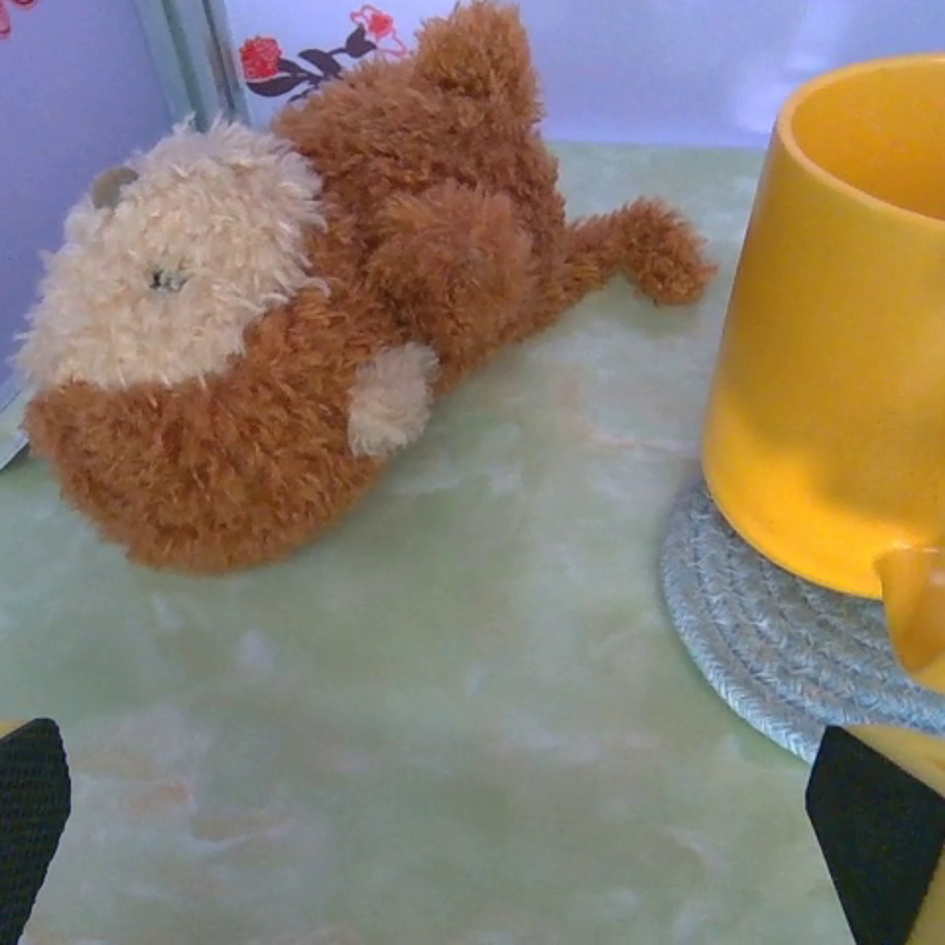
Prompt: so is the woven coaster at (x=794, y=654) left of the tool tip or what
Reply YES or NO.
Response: NO

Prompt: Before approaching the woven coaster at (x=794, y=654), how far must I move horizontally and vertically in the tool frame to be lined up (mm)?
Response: right by 85 mm; down by 55 mm

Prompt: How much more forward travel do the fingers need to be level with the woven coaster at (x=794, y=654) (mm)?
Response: approx. 72 mm

